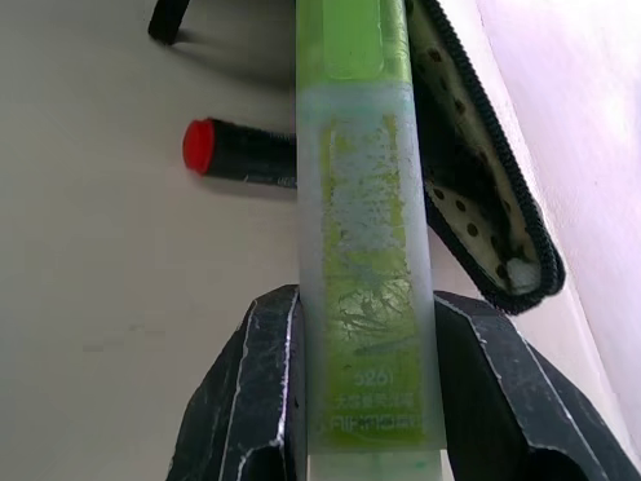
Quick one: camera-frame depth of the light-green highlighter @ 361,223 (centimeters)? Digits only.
9.1

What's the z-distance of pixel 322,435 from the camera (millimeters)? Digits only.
82

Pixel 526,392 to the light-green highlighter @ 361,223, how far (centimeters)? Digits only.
4.1

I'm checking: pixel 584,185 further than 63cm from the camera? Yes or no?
no

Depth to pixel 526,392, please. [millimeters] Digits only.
63

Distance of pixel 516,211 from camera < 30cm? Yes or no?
yes

